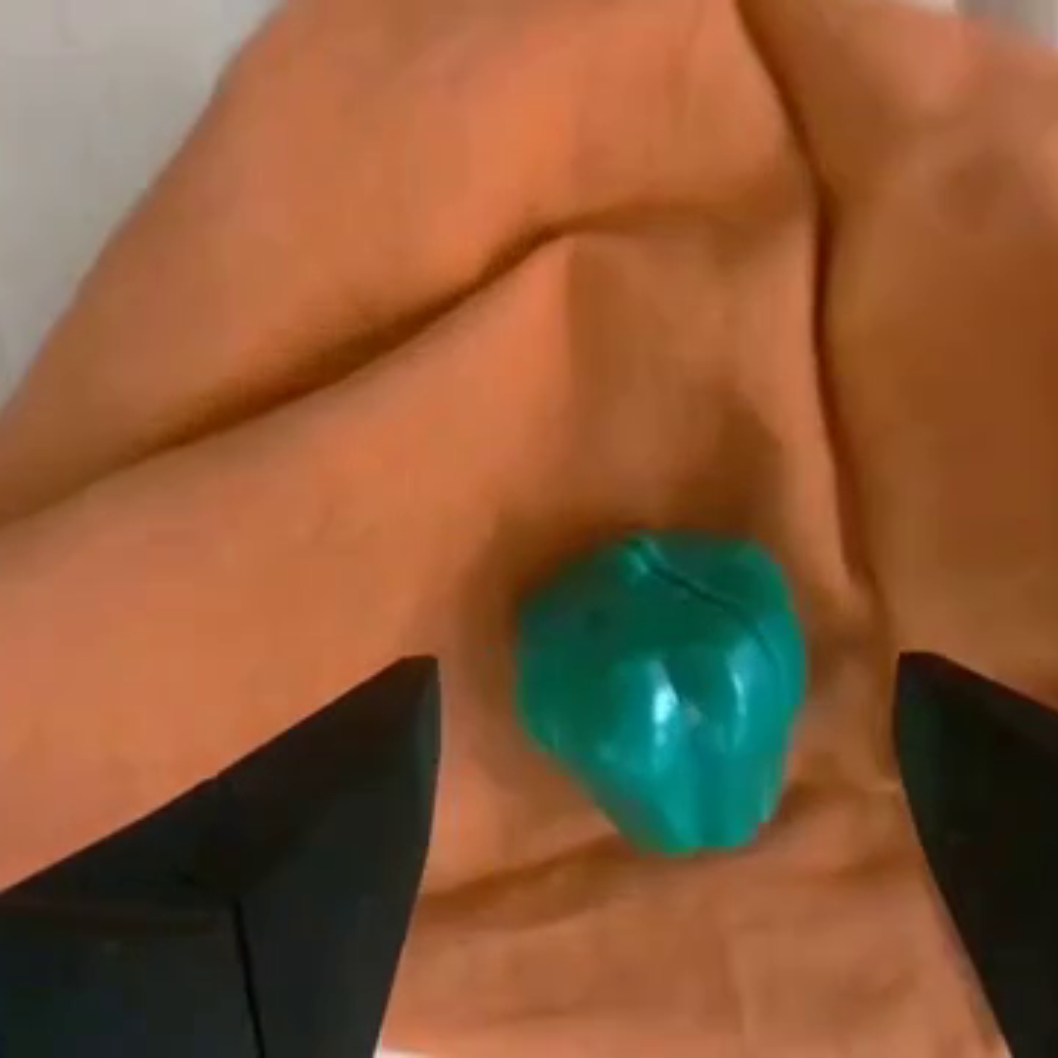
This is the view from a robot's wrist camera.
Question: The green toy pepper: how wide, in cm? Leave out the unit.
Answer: 4.6

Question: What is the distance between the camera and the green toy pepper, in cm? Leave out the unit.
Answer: 14.6

